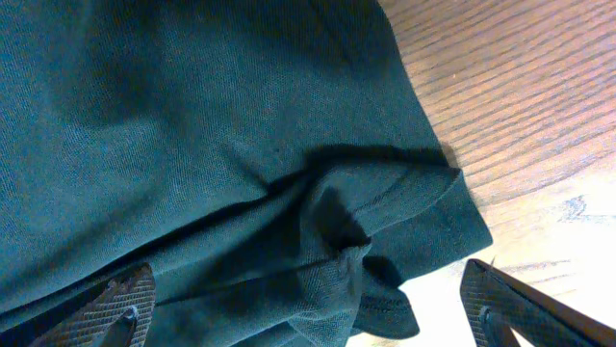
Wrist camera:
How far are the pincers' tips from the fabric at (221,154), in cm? 6.9 cm.
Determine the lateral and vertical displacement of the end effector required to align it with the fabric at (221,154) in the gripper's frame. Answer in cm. Left by 3.6 cm, up by 2.2 cm.
